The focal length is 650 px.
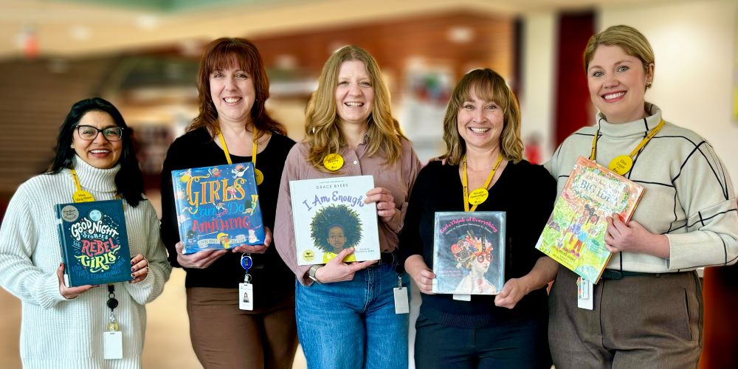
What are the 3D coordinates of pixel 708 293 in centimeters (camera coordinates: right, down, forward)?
(171, 55, 329)

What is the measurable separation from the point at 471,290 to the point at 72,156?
1.42 meters

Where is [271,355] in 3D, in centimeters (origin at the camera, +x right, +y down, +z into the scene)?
(-37, 66, 251)

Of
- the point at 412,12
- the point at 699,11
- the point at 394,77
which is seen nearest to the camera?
the point at 699,11

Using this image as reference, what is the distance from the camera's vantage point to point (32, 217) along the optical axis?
215 cm

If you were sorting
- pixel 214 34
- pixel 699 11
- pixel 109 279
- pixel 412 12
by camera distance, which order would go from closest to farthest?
pixel 109 279
pixel 699 11
pixel 412 12
pixel 214 34

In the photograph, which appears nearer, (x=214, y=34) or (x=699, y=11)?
(x=699, y=11)

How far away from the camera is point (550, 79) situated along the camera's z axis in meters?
10.4

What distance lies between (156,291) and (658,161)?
5.71 ft

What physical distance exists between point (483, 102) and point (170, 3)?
31.9 feet

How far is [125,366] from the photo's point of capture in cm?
225

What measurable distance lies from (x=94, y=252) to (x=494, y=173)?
134 cm

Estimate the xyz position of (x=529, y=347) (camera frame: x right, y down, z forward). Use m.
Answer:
(0.52, 0.53, 2.12)

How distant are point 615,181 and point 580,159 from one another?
0.14 metres

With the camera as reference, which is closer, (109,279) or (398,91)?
(109,279)

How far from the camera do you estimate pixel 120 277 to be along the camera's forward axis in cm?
214

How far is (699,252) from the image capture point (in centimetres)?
194

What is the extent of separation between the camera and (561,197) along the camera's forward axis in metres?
2.12

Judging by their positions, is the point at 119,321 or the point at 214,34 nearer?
the point at 119,321

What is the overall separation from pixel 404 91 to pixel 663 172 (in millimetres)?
13387

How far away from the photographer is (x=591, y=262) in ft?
6.66

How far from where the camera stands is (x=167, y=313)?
19.6 feet

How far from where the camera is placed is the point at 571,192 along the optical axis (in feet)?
6.89
